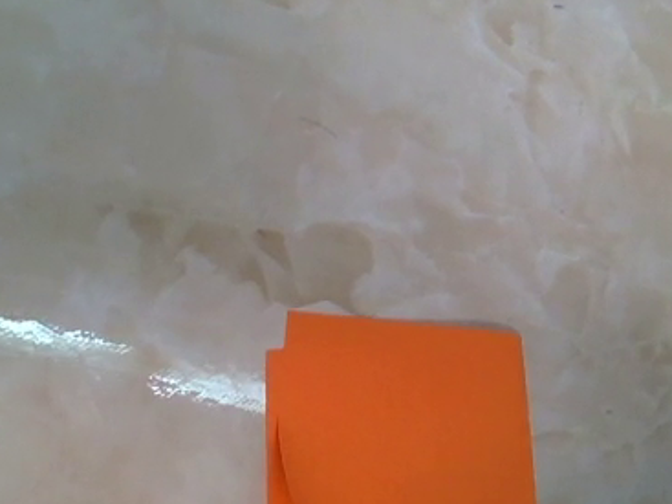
The surface at (x=649, y=253) lies at a distance from the surface at (x=39, y=484) of about 23.8 centimeters.
The actual distance between the surface at (x=466, y=303) and the surface at (x=79, y=371) is close to 12.7 centimeters.
Of the surface at (x=451, y=279) and the surface at (x=79, y=371), the more remote from the camera is the surface at (x=451, y=279).
The distance from the camera to the surface at (x=466, y=303) is 24.2 centimeters.
